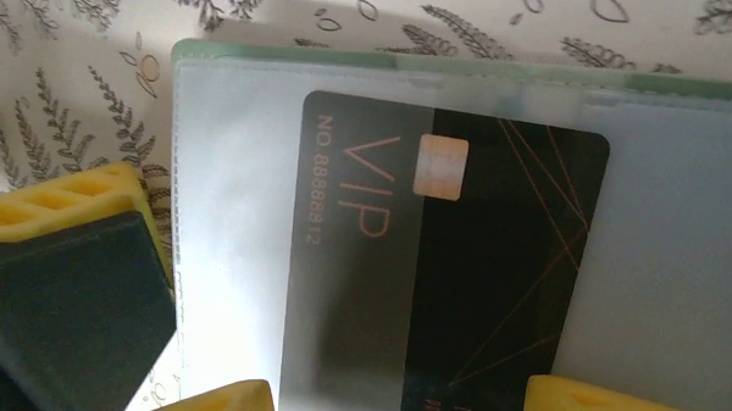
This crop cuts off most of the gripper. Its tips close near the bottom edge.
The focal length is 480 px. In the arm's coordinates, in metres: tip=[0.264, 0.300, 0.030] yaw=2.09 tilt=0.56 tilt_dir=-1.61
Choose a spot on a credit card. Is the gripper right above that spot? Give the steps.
Credit card: pixel (488, 267)
Spot straight below the gripper: (423, 374)
Gap right in the image ≈ 0.013 m
Gap up in the image ≈ 0.025 m
Image right, in the arm's axes = (cos(yaw), sin(yaw)) = (cos(2.09), sin(2.09)) = (-0.496, 0.868)
Image up, in the arm's axes = (-sin(yaw), cos(yaw)) = (-0.868, -0.496)
Move = gap right × image right + gap up × image up = 0.013 × (-0.496, 0.868) + 0.025 × (-0.868, -0.496) = (-0.028, -0.001) m
New position = tip + move = (0.264, 0.300) + (-0.028, -0.001) = (0.236, 0.299) m
Length of the move = √((-0.028)² + (-0.001)²) = 0.028 m
Lined up (within 0.02 m)? 0.028 ≥ 0.02, so no
